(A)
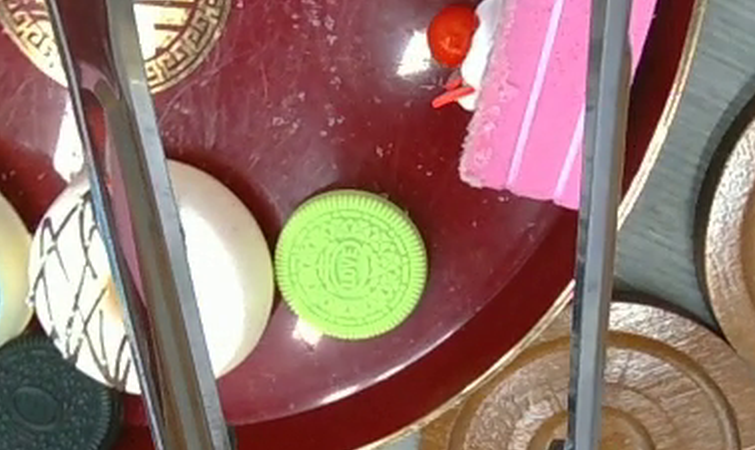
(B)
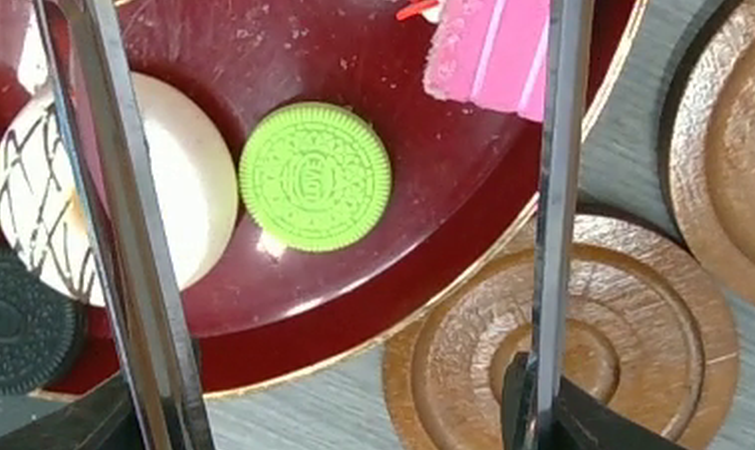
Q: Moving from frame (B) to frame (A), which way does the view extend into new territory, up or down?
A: up
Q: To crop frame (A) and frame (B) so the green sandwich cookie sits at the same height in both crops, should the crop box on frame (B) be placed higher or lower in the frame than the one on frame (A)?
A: higher
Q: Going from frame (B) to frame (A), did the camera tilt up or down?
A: up
